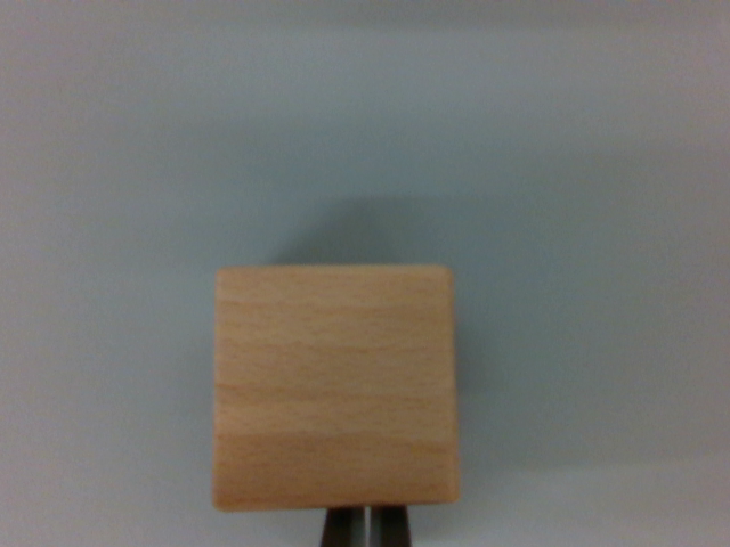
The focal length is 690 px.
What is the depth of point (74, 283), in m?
0.16
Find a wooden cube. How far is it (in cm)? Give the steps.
Pixel: (335, 388)
Opposite edges: (215, 388), (454, 388)
Size in the image = 454 - 215 = 239 px
Real size ≈ 3.9 cm
Depth = focal length * real size / size in the image = 690 * 3.9 / 239 = 11.3 cm
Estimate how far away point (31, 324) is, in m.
0.16
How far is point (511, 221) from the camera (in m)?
0.17
